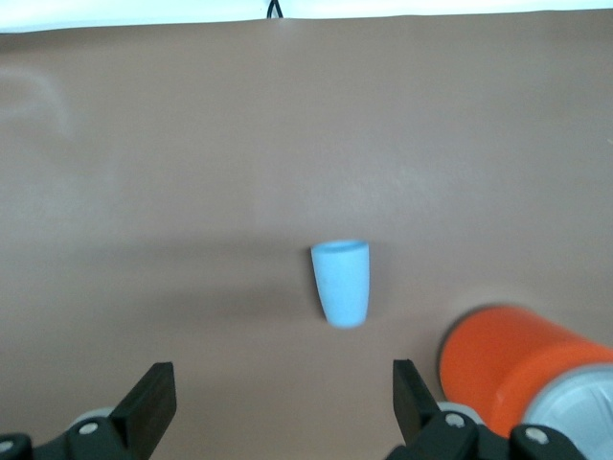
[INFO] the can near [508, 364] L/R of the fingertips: right
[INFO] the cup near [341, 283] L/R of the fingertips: right
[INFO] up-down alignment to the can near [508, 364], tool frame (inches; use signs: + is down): 4
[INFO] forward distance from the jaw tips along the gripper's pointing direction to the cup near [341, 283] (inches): 12
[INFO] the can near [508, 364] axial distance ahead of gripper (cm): 22
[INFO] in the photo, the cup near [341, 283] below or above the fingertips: above
